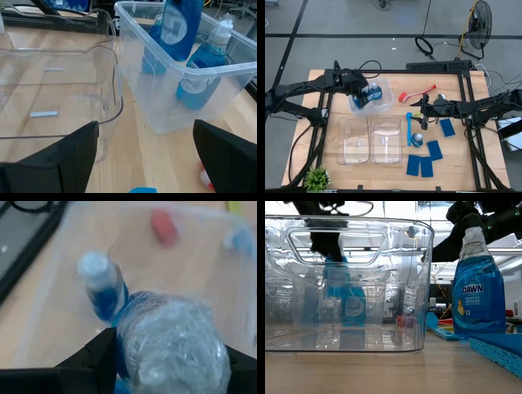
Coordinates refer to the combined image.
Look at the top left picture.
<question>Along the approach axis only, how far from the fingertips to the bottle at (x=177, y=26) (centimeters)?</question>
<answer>23 cm</answer>
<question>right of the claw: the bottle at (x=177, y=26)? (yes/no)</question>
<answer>Yes</answer>
